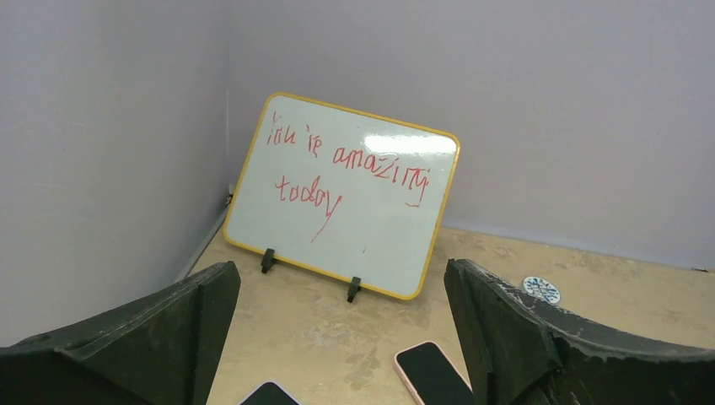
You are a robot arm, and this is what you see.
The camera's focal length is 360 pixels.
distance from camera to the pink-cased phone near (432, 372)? roughly 48.1 cm
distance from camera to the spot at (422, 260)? roughly 57.2 cm
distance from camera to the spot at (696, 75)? roughly 65.3 cm
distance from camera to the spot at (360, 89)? roughly 69.7 cm
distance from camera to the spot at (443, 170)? roughly 58.7 cm
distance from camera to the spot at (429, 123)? roughly 72.5 cm
